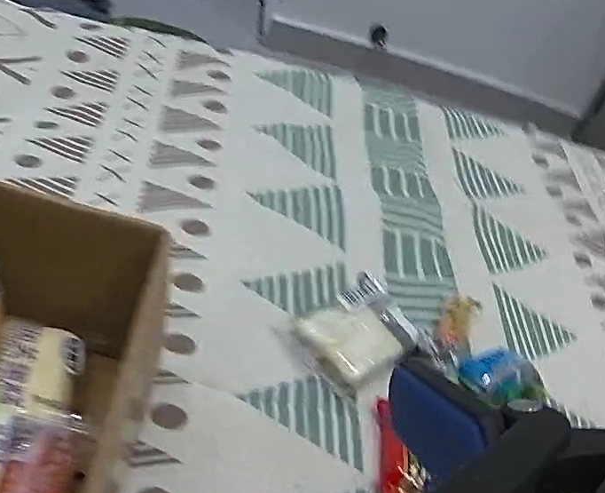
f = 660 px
Input: So how far away from us is pixel <78, 2> in this picture (mm)?
Output: approximately 1469 mm
Input: So how far away from us is pixel <320, 300> in this picture (mm)?
Output: approximately 417 mm
Input: So how far away from us is pixel <27, 106> in this picture (mm)?
Output: approximately 472 mm
Input: So how far away from us is pixel <230, 290> in this picture (mm)?
Output: approximately 394 mm
Input: So how far away from us is pixel <478, 412> in this picture (mm)?
Output: approximately 108 mm
Input: So how far away from us is pixel <436, 269> in this picture (mm)?
Output: approximately 475 mm
Input: How much distance separates the camera from pixel <420, 192> (mm)?
Output: approximately 534 mm
Input: Not the pixel distance, the real one: how far is pixel <420, 192> from pixel <478, 412> (mm)?
Output: approximately 438 mm
